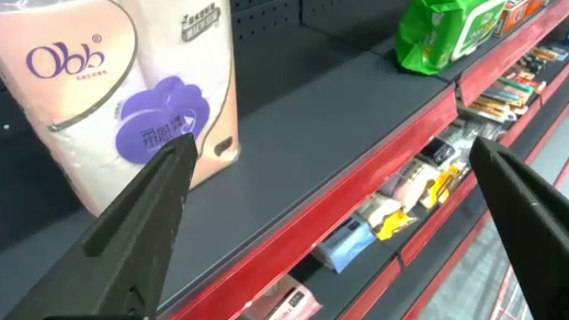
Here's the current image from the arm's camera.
Query: quick q: the spot at pixel (390, 68) farther from cam than the spot at pixel (338, 137)? Return a boolean.
Result: True
Query: Could you estimate how far the spot at pixel (345, 84) is from the camera in cm?
Result: ~49.4 cm
Query: What's the depth to the spot at pixel (58, 179) in cm?
Result: ~39.5 cm
Query: Which is more close to camera, the spot at pixel (114, 275) or the spot at pixel (310, 130)?
Result: The spot at pixel (114, 275)
Query: Is distance camera to the spot at pixel (138, 132) smaller than 18 cm? Return a boolean.
Result: False
